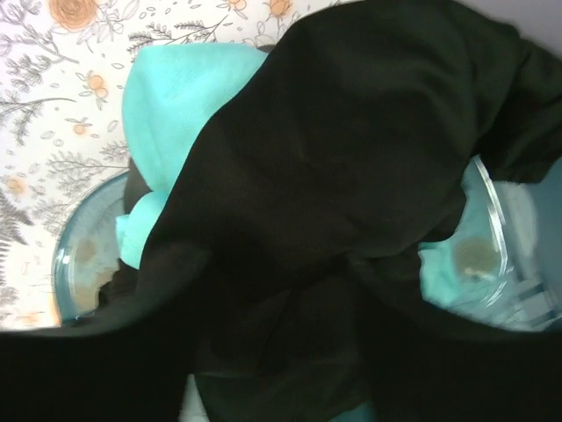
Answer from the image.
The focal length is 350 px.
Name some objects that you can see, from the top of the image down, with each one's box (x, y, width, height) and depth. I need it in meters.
turquoise cloth: [116, 43, 151, 226]; 0.157 m
clear plastic container: [420, 158, 112, 173]; 0.301 m
clear plastic container: [53, 173, 74, 151]; 0.226 m

